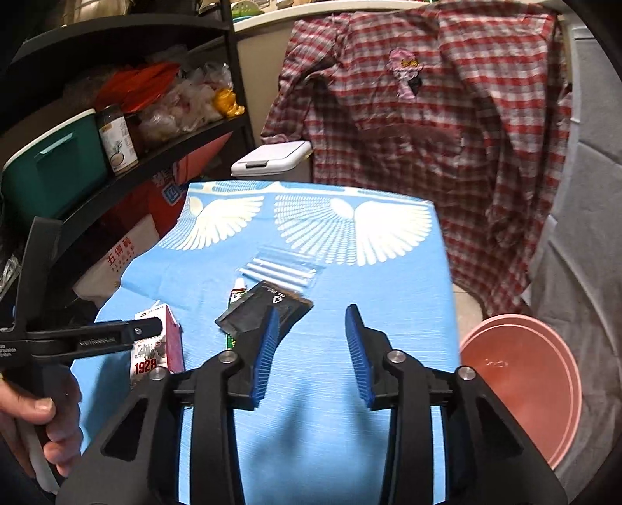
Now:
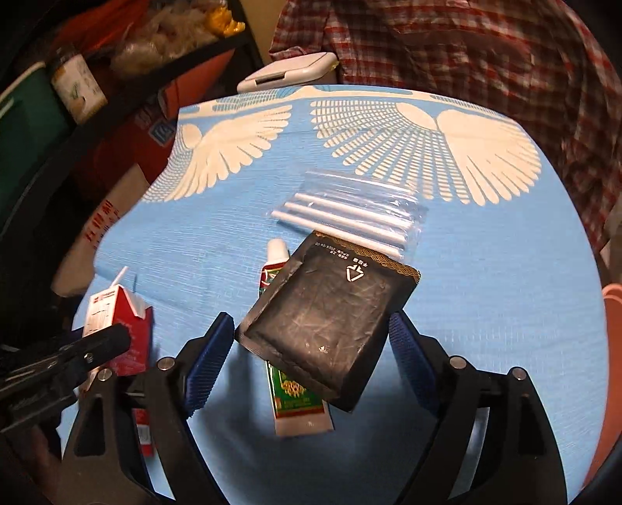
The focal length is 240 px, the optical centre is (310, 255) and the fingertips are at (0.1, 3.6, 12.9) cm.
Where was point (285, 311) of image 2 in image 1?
[240, 311]
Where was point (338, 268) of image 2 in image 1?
[270, 297]
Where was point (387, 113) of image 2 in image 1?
[322, 206]
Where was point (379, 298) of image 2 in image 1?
[286, 311]
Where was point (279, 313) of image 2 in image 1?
[239, 313]
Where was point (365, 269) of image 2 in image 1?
[283, 298]
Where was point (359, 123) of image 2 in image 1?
[302, 214]
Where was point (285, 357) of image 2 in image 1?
[237, 330]
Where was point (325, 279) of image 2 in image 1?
[262, 301]
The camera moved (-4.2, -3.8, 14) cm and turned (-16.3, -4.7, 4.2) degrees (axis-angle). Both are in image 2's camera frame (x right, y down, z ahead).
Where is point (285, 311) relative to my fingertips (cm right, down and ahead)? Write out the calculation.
In image 1: (240, 311)
Lens distortion: small
Corrected for the turn = (240, 311) rotated by (16.3, 4.7, -4.2) degrees = (264, 245)
Parallax in y = 245 - 311 = -66 px
Pixels from centre = 245 - 255 = -10 px
Depth = (focal length × move down - pixels from centre × move ahead) / parallax = (240 × (-3.8) - (-10) × 14) / (-66) = (-912 - (-140)) / (-66) = -772 / (-66) = 11.7 cm
Right of the camera = (x - centre x) × depth / focal length = (285 - 310) × 11.7 / 240 = -1.2 cm
Down from the camera = (y - centre y) × depth / focal length = (311 - 255) × 11.7 / 240 = 2.7 cm
Offset = (right, down, depth) - fingertips = (-1.2, 2.7, 11.7) - (0.1, 3.6, 12.9) = (-1.3, -0.9, -1.2) cm
Between the fingers? maybe
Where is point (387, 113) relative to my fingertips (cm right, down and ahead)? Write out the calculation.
In image 1: (322, 206)
Lens distortion: too large to triangulate
Depth by eye ≈ 21.7 cm
Right of the camera ≈ 8.3 cm
Down from the camera ≈ -15.4 cm
Offset = (right, down, depth) - fingertips = (8.3, -15.4, 21.7) - (0.1, 3.6, 12.9) = (8.2, -19.0, 8.8) cm
Between the fingers? no
